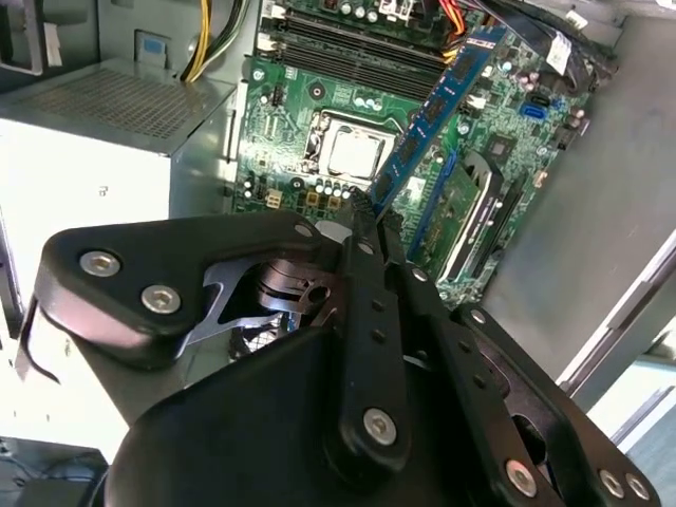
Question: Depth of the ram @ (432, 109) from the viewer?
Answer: 15.6 cm

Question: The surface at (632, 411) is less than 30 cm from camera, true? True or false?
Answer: false

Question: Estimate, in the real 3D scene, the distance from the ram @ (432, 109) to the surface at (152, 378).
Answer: 13.2 cm

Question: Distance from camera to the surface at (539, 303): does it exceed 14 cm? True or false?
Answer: true

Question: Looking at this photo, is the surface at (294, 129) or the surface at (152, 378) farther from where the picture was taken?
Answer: the surface at (294, 129)

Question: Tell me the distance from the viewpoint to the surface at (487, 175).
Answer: 26.8 cm

